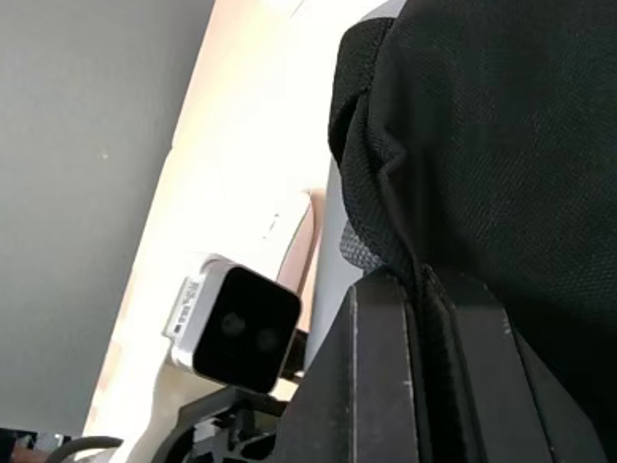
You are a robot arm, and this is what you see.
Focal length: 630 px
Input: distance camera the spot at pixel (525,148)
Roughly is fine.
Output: 12 centimeters.
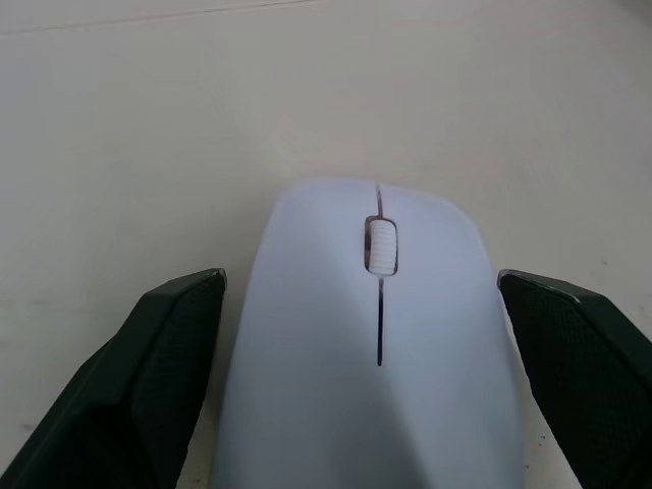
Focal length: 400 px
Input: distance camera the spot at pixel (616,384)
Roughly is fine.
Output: 6 centimeters.
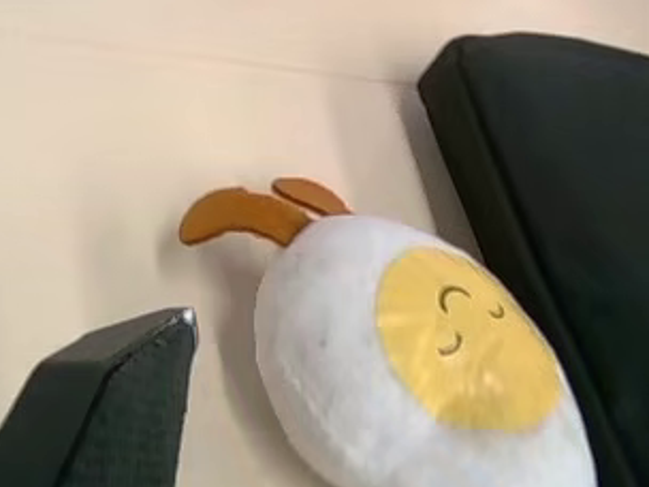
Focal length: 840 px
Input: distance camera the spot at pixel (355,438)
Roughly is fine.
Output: 17 centimeters.
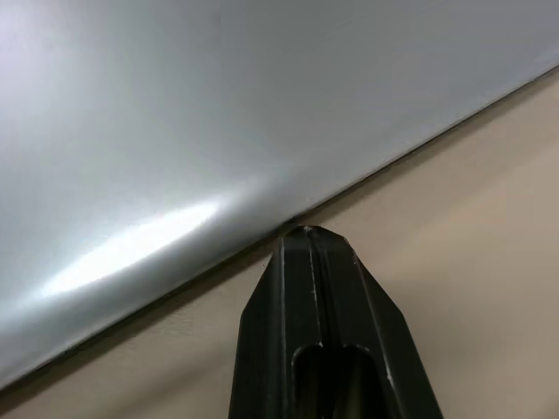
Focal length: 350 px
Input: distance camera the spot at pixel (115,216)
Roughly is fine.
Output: 8 centimeters.
